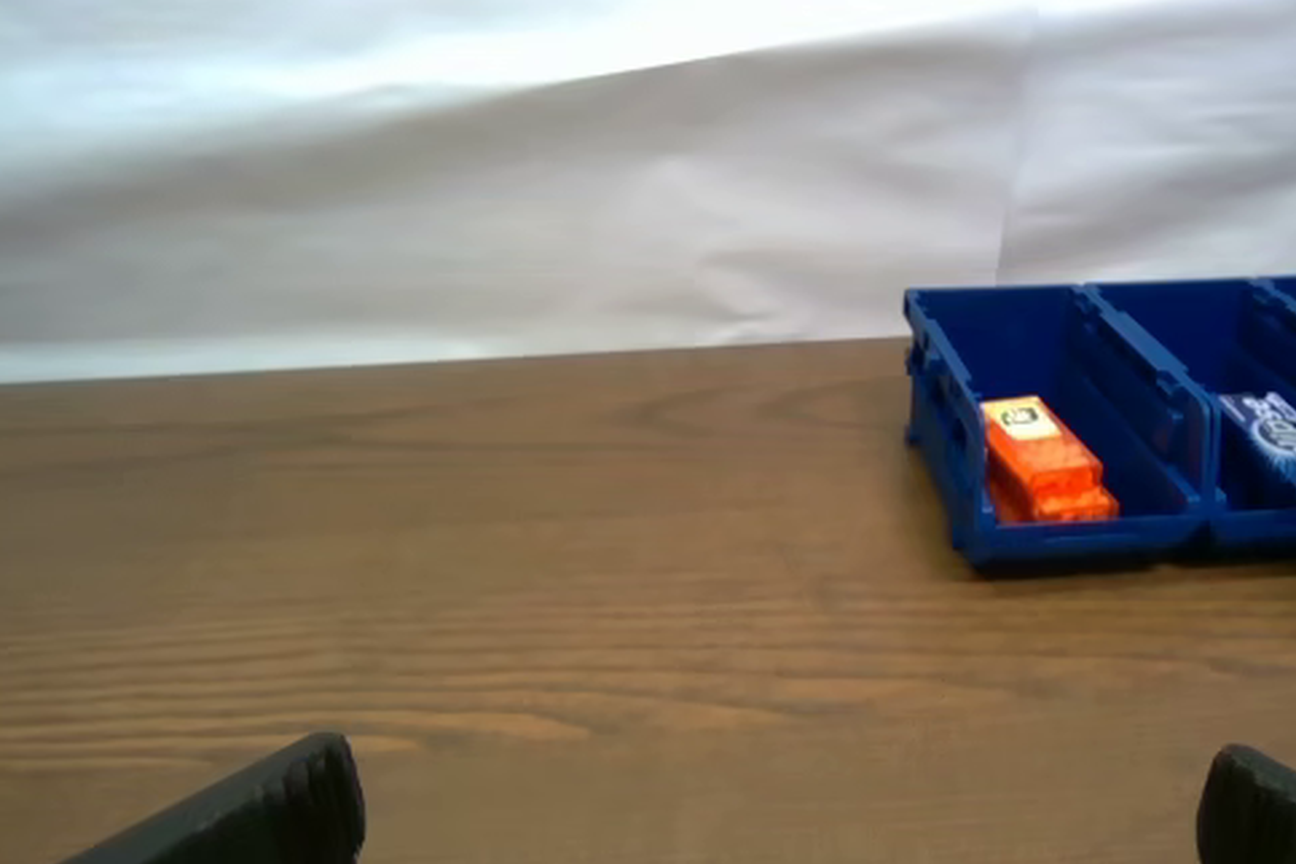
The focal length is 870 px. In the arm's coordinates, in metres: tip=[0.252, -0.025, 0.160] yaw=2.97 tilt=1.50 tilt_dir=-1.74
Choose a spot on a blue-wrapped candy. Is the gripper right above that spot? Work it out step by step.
Blue-wrapped candy: pixel (1278, 430)
Where the gripper would land: below the image
Error right in the image ≈ 0.221 m
Error up in the image ≈ 0.307 m
Image right, in the arm's axes = (cos(yaw), sin(yaw)) = (cos(2.97), sin(2.97)) = (-0.985, 0.171)
Image up, in the arm's axes = (-sin(yaw), cos(yaw)) = (-0.171, -0.985)
Move = error right × image right + error up × image up = 0.221 × (-0.985, 0.171) + 0.307 × (-0.171, -0.985) = (-0.270, -0.265) m
Target = tip + move = (0.252, -0.025) + (-0.270, -0.265) = (-0.018, -0.290) m
Length of the move = √((-0.270)² + (-0.265)²) = 0.378 m
Lined up (within 0.02 m)? 0.378 ≥ 0.02, so no
